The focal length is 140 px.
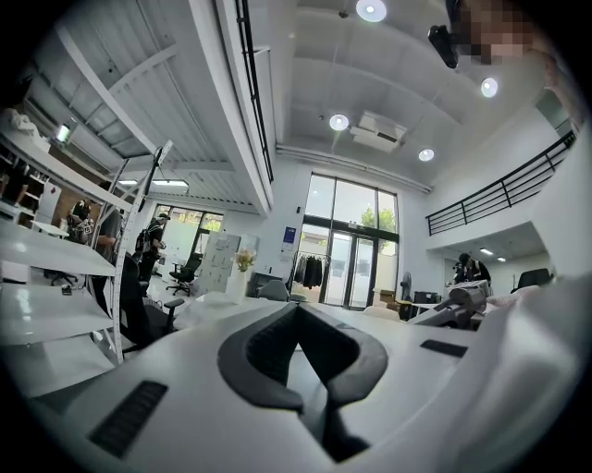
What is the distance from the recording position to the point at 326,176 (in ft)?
15.784

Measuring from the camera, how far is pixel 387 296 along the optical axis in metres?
3.414

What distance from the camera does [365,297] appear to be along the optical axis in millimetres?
3927

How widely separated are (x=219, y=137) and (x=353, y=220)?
429.2 cm

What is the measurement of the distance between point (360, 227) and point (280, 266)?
2854 mm

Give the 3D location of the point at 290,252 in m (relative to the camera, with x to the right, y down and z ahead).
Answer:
(-0.108, 0.465, 3.904)

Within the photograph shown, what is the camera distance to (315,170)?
185.66 inches

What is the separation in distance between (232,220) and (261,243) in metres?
1.179

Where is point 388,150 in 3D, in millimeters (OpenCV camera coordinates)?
(3076, -2850, 3685)

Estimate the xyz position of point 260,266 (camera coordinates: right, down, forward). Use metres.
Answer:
(-0.944, 0.837, 3.741)

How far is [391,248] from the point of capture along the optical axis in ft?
14.251

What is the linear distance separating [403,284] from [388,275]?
64.3 cm

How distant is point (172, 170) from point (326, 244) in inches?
173.60

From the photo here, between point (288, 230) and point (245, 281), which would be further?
point (288, 230)

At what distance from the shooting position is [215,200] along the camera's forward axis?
4124 millimetres

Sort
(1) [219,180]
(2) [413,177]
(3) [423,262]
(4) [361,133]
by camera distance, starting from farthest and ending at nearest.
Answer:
(2) [413,177], (3) [423,262], (4) [361,133], (1) [219,180]

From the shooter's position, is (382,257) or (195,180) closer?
(195,180)

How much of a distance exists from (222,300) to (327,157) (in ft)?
16.269

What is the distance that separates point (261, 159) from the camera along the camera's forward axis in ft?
7.413

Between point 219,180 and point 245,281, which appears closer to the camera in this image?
point 245,281

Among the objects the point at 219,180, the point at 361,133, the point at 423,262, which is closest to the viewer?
the point at 219,180

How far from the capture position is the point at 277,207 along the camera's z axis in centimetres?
420.6

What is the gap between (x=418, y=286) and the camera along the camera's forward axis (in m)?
3.699
